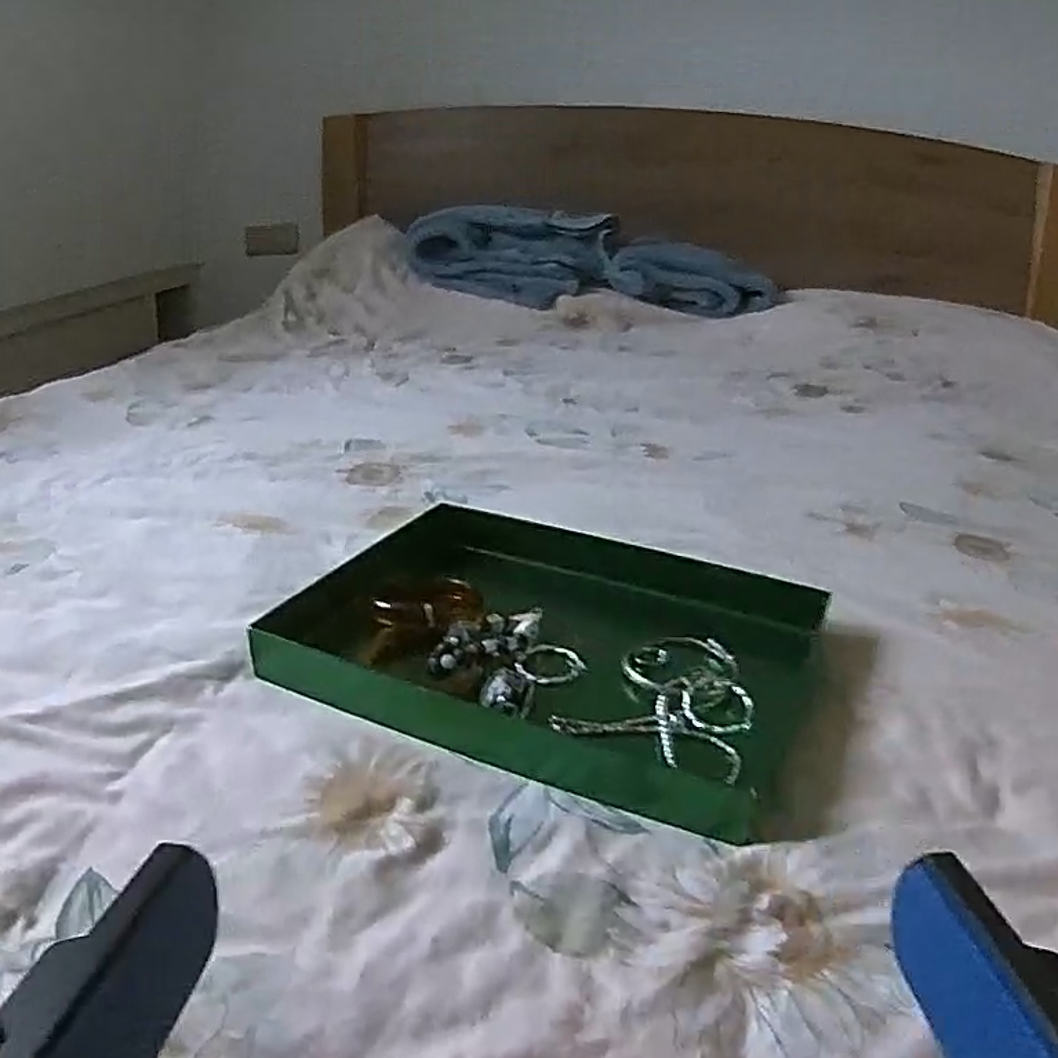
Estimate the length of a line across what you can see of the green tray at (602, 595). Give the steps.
Real span ~ 31.2 cm
Edge pixels: (322, 579), (797, 723)
Span in the image = sqrt((797 - 322)**2 + (723 - 579)**2) = 496 px
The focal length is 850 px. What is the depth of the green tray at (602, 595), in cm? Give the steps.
Distance from the camera = focal length * real span / span in the image = 850 * 31.2 / 496 = 53.5 cm
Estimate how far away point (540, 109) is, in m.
1.766
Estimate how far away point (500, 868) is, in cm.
36.3
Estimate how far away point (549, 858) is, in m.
0.370
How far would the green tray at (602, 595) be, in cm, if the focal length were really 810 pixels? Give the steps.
Distance from the camera = focal length * real span / span in the image = 810 * 31.2 / 496 = 51.0 cm
